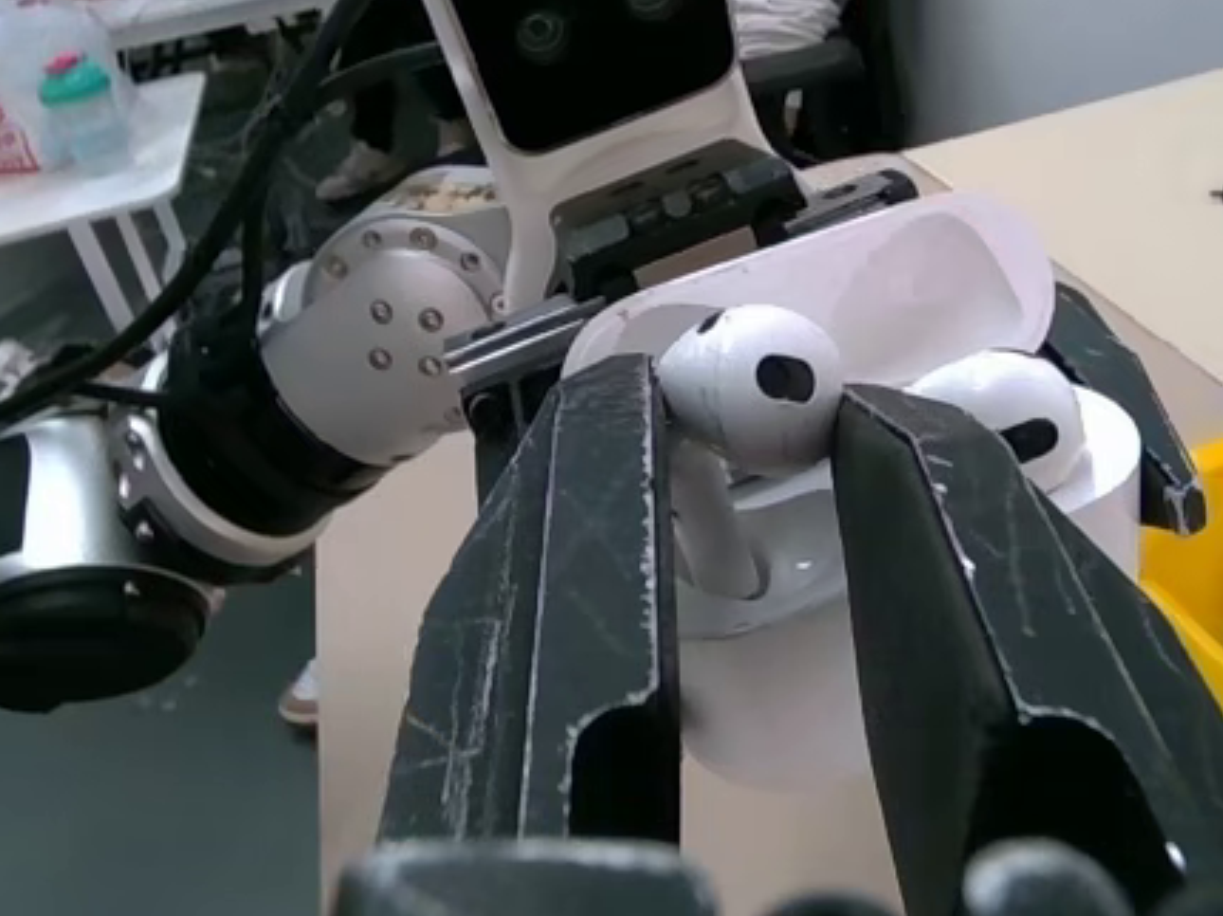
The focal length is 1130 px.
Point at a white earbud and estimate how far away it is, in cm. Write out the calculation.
Location: (1011, 391)
Edge pixels: (957, 361), (1081, 452)
Size in pixels = √((1081 − 957)² + (452 − 361)²) = 154 px
True size ≈ 1.6 cm
Distance = focal length × true size ÷ size in pixels = 1130 × 1.6 ÷ 154 = 11.7 cm
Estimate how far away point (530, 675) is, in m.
0.060
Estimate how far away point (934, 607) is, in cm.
6.8
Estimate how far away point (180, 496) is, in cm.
28.6
